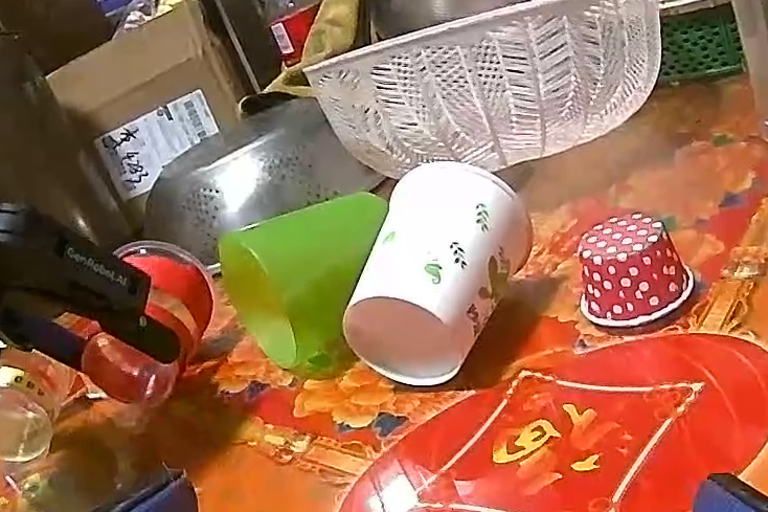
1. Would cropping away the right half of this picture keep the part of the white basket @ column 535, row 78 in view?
no
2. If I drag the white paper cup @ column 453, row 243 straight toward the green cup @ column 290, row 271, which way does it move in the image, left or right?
left
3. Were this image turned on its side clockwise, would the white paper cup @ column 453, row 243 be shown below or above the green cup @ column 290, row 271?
below
